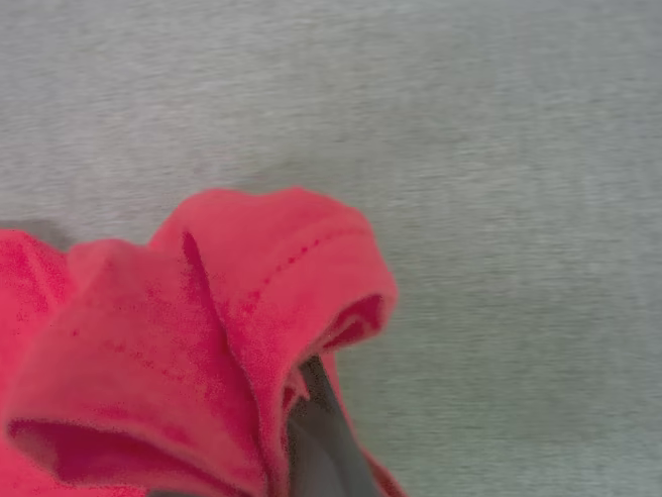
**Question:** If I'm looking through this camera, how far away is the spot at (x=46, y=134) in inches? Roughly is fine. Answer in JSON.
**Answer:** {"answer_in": 8}

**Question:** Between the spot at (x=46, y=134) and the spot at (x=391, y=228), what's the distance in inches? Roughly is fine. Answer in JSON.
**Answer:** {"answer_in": 6}

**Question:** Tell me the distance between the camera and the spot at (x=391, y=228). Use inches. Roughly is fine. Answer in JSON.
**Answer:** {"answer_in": 7}

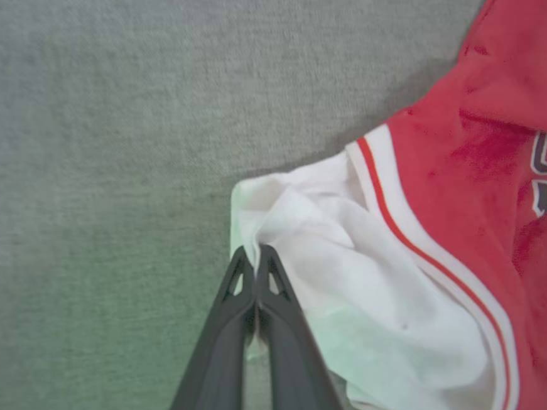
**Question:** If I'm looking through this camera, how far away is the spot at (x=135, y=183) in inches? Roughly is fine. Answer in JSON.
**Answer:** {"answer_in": 5}

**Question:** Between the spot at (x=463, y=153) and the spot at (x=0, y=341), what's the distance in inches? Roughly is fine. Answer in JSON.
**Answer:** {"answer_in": 9}

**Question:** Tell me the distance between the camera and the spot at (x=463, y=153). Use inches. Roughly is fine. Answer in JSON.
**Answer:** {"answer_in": 6}

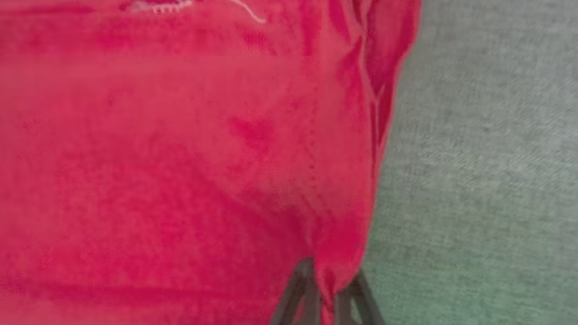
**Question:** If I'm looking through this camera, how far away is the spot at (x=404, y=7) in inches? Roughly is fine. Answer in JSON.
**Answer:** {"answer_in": 5}

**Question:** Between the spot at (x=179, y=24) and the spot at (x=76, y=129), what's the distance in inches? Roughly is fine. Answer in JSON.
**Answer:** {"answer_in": 2}

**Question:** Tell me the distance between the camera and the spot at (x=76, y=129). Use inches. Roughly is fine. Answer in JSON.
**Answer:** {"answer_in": 5}

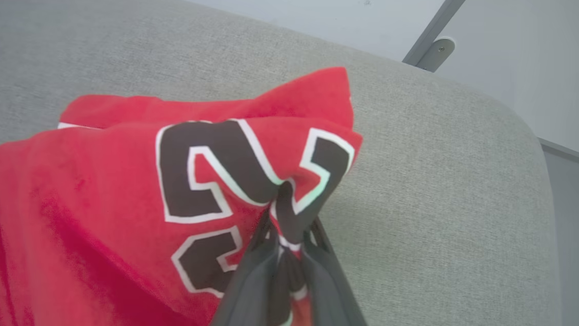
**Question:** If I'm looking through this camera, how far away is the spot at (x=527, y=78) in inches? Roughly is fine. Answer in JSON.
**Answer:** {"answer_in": 20}

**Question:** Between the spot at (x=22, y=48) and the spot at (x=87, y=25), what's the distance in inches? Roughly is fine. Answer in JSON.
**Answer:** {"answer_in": 2}

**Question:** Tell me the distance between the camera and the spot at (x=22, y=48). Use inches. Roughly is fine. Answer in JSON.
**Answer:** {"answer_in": 8}

